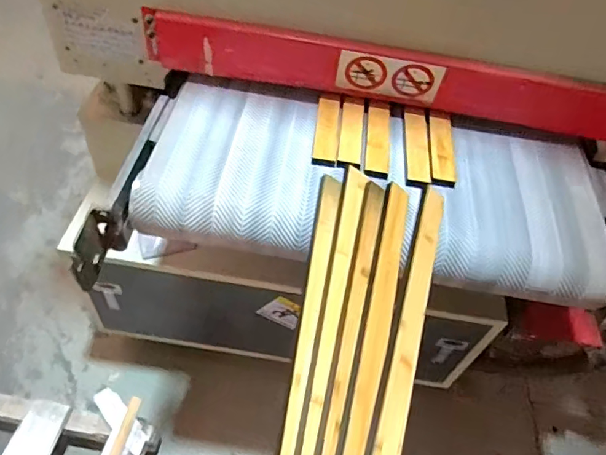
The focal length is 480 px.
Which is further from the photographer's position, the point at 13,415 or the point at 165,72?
the point at 13,415

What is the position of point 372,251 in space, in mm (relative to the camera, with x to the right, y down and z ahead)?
(98, 34, 672)

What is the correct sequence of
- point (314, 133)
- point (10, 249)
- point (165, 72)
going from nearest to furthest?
point (314, 133) → point (165, 72) → point (10, 249)

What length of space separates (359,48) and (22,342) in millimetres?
1380

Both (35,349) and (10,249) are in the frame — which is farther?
(10,249)

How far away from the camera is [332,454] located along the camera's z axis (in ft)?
1.643

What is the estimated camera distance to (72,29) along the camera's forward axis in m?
0.909

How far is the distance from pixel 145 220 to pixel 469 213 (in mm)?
523

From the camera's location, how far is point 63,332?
1.508 metres

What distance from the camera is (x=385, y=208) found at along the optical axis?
2.395ft

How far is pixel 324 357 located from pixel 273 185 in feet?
1.009

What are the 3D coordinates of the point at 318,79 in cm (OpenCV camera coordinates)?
(2.8, -27.7, 89.5)

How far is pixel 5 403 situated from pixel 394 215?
122.9 cm

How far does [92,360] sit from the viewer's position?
145.8 cm

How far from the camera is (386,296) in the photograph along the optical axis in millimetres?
634

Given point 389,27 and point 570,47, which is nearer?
point 570,47

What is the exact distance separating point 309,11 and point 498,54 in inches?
15.58

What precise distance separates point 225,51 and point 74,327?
106.3 centimetres

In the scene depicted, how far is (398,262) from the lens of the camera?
67.9 centimetres

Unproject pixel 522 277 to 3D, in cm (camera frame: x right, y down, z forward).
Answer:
(34.7, 7.9, 75.6)

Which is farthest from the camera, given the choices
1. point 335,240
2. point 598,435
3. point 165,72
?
point 598,435

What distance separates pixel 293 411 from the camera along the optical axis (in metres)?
0.534

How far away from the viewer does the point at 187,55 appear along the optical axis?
2.912 feet
